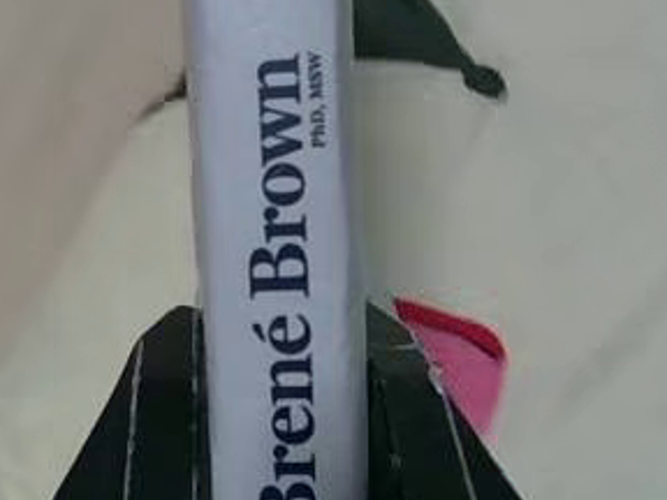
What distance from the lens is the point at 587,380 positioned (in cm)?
32.4

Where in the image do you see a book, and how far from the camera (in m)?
(269,121), 0.070 m

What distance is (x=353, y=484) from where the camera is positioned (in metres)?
0.073

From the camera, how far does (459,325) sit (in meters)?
0.338

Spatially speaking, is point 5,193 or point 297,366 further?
point 5,193

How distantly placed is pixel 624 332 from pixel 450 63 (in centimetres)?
13.8

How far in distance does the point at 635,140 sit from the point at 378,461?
1.080 ft

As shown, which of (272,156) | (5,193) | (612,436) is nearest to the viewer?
(272,156)

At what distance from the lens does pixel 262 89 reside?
7.0 cm

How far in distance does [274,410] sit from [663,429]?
26.8 centimetres

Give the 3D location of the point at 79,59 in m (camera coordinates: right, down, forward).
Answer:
(-0.137, -0.104, 0.498)

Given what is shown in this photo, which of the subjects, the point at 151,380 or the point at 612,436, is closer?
the point at 151,380

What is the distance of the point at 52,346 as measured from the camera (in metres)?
0.390

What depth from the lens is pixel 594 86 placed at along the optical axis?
1.302 feet

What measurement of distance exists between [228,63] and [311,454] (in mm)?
30

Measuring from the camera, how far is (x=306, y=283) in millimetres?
70

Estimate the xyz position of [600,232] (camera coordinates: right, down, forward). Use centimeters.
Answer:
(9.5, -0.7, 35.7)

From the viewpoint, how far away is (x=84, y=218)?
16.98 inches
